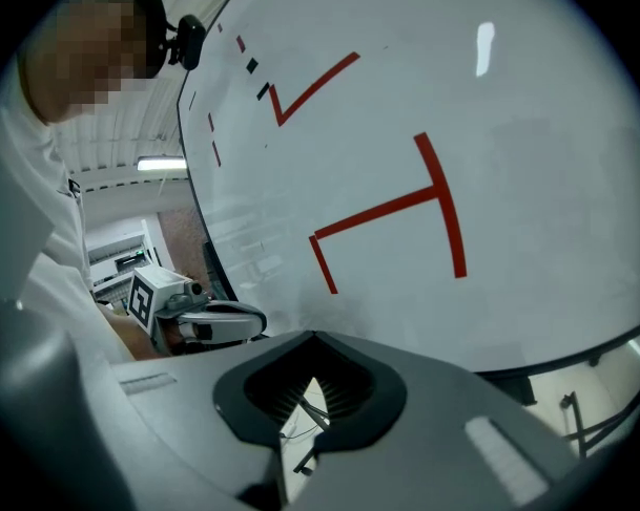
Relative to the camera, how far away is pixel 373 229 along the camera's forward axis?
146 millimetres

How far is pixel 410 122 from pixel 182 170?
11.372 ft

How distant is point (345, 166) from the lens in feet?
0.451

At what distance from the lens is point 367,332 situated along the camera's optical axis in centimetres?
19.6

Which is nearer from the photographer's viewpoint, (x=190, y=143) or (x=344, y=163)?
(x=344, y=163)

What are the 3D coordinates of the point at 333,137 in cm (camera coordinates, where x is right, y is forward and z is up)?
(1.4, 13.2, 11.3)

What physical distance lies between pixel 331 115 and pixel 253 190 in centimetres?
15.5

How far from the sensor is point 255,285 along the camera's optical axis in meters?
0.329

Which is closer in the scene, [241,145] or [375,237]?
[375,237]

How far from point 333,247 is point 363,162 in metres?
0.093

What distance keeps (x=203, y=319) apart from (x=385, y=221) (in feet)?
0.709

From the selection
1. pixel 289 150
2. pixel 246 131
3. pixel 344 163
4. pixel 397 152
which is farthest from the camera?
pixel 246 131

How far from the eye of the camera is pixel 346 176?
14.1cm

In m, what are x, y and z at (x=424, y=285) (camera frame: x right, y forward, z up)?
(0.100, 0.136, -0.030)

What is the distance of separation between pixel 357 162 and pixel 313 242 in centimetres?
10.3

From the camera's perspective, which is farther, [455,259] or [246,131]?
[246,131]

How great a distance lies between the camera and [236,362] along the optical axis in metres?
0.057

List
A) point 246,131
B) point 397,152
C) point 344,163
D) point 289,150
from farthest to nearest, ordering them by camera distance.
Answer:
point 246,131
point 289,150
point 344,163
point 397,152

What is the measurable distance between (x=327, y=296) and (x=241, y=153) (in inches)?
10.12

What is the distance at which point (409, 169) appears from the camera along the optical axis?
109mm

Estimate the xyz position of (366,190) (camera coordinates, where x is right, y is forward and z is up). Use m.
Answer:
(0.042, 0.136, 0.059)

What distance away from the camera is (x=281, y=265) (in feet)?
0.815

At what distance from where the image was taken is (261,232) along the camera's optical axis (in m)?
0.248
